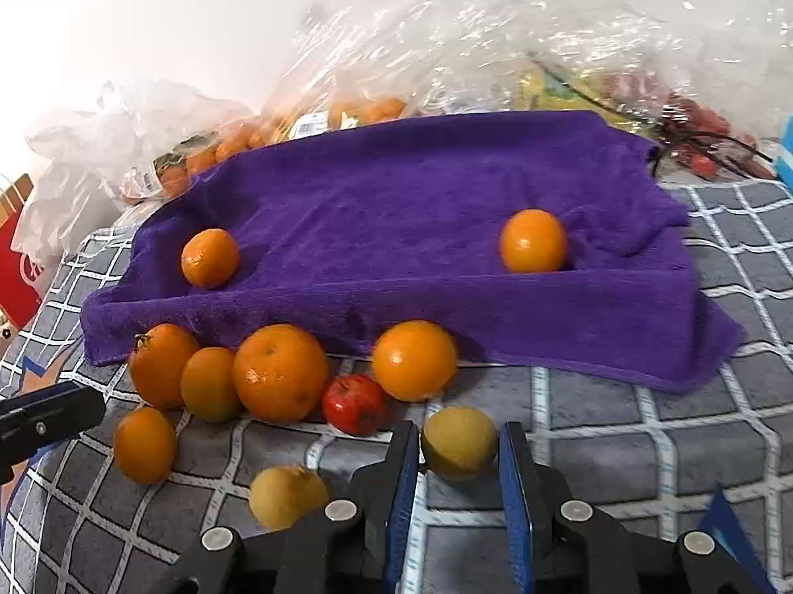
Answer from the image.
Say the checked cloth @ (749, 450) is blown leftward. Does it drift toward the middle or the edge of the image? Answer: the middle
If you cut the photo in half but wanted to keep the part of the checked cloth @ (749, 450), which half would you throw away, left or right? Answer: left
